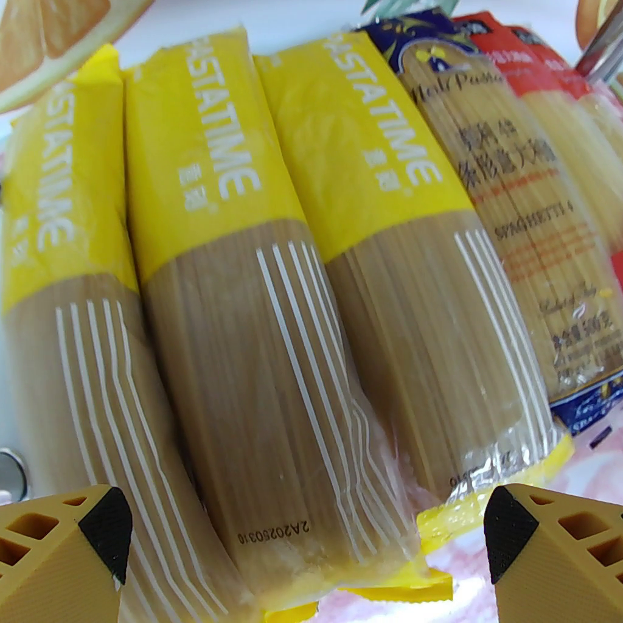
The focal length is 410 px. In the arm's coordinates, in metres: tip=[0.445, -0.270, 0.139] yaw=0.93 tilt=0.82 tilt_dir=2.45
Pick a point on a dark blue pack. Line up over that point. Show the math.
Dark blue pack: at (535, 243)
Where the gripper would land: (278, 493)
Gap right in the picture ≈ 0.116 m
Gap up in the picture ≈ 0.097 m
Picture right, in the arm's axes = (cos(yaw), sin(yaw)) = (cos(0.93), sin(0.93)) = (0.598, 0.802)
Picture up, in the arm's axes = (-sin(yaw), cos(yaw)) = (-0.802, 0.598)
Move = gap right * picture right + gap up * picture up = 0.116 * (0.598, 0.802) + 0.097 * (-0.802, 0.598) = (-0.008, 0.151) m
Target = tip + move = (0.445, -0.270) + (-0.008, 0.151) = (0.437, -0.119) m
Distance to move = sqrt((-0.008)^2 + 0.151^2) = 0.151 m
Lined up to begin with (within 0.02 m)? 0.151 >= 0.02, so no
